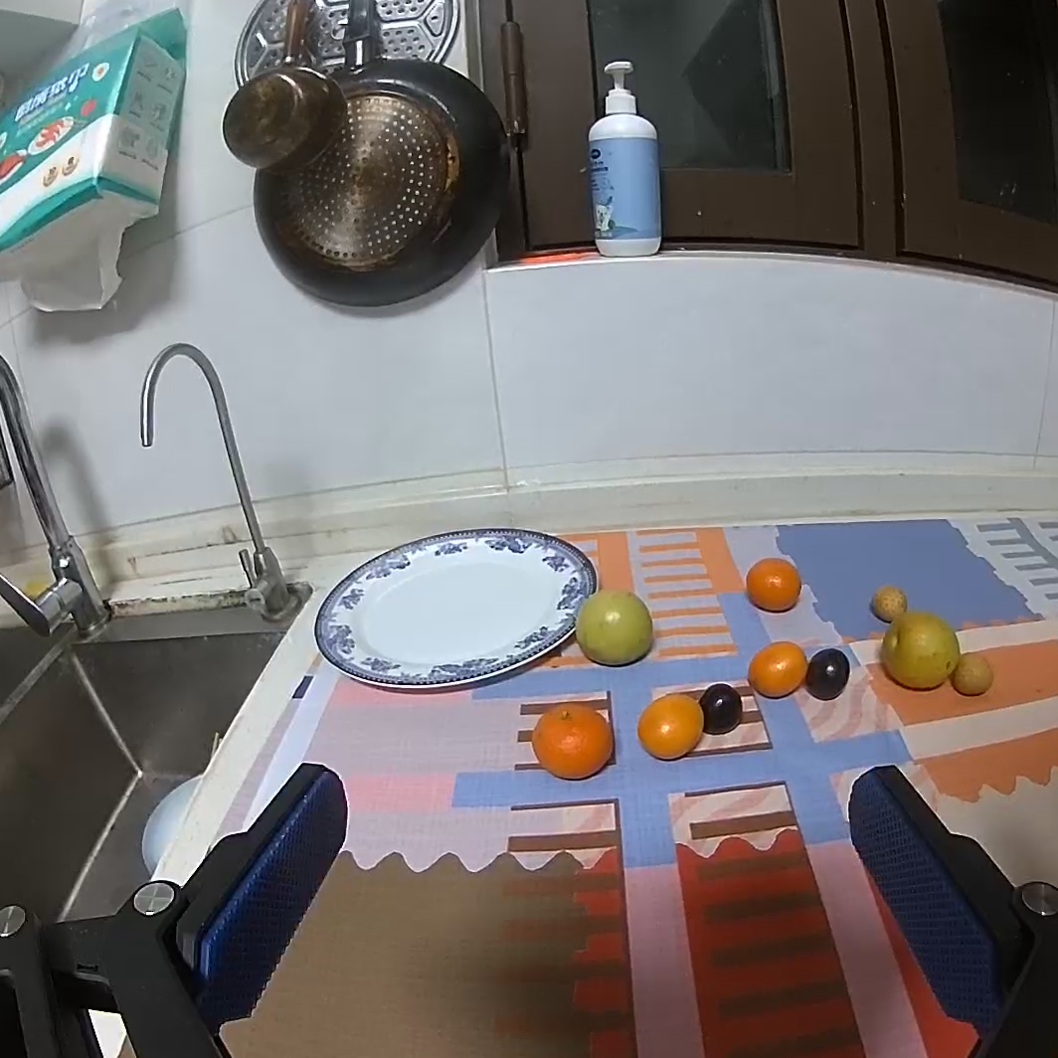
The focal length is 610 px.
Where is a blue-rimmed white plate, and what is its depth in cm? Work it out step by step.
Location: (367, 637)
Edges: (317, 643), (595, 576)
Apparent size = sqrt((595 - 317)^2 + (643 - 576)^2) = 286 px
Physical size: about 21.5 cm
Distance = focal length * physical size / apparent size = 610 * 21.5 / 286 = 45.9 cm
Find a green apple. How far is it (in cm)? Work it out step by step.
Location: (615, 626)
Edges: (575, 627), (652, 627)
Apparent size = 652 - 575 = 77 px
Physical size: about 4.9 cm
Distance = focal length * physical size / apparent size = 610 * 4.9 / 77 = 38.8 cm
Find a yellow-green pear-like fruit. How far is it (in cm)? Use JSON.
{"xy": [919, 651], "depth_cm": 32.7}
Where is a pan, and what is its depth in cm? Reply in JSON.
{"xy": [381, 185], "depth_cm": 37.6}
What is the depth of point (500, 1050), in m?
0.184
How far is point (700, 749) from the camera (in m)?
0.323
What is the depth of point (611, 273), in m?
0.465
